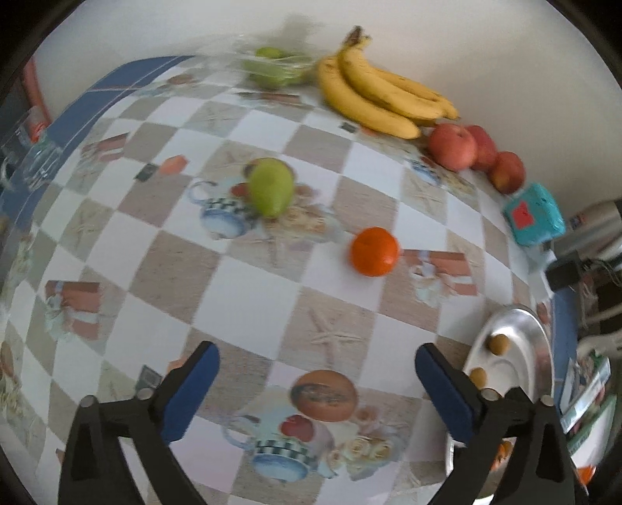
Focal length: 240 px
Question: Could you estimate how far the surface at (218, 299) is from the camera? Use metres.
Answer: 0.168 m

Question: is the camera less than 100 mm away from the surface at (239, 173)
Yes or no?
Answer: No

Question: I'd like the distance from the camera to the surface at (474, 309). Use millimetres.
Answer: 215 mm

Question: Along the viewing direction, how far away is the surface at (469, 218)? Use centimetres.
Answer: 25.8 cm

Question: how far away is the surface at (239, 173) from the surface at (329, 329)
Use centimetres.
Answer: 16.4 cm

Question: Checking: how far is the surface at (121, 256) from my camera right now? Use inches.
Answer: 6.2 in

